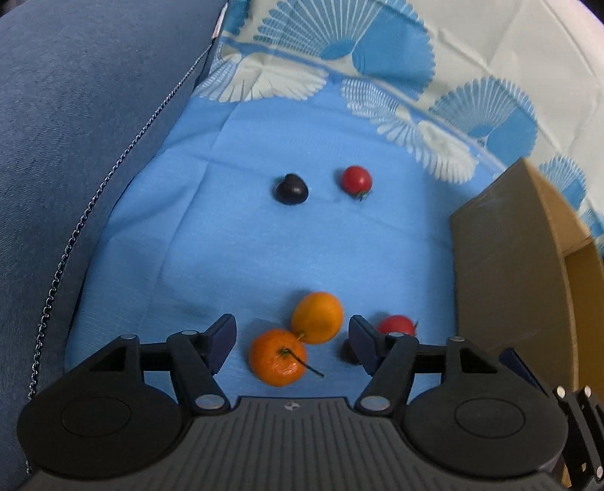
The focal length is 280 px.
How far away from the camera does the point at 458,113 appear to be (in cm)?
38.6

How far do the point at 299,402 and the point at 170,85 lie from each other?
0.29m

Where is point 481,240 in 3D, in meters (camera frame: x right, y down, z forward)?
(0.210, -0.015, 0.265)

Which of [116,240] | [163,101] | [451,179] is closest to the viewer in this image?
[116,240]

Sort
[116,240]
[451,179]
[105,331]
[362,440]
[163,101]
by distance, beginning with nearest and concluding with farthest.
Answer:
[362,440] < [105,331] < [116,240] < [163,101] < [451,179]

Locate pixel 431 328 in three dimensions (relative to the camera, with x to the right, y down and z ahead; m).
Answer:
(0.138, 0.076, 0.253)

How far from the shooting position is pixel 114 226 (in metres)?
0.20

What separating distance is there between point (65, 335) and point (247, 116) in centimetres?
27.3

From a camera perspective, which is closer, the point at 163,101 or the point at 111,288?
the point at 111,288

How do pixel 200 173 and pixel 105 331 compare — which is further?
pixel 200 173

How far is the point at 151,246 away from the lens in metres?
0.20

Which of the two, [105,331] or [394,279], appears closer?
[105,331]

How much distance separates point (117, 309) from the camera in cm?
17.0

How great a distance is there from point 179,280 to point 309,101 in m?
0.29

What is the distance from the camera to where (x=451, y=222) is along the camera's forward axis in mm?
325

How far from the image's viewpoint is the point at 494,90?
330 mm

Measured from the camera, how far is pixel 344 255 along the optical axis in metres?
0.25

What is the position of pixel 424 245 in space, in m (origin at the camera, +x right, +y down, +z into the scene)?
(0.147, -0.009, 0.294)

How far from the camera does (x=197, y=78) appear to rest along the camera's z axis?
298 millimetres

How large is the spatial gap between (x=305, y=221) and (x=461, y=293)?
0.632 feet

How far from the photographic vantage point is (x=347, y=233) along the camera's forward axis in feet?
0.86

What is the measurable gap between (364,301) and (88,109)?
257 mm

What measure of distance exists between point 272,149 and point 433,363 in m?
0.25
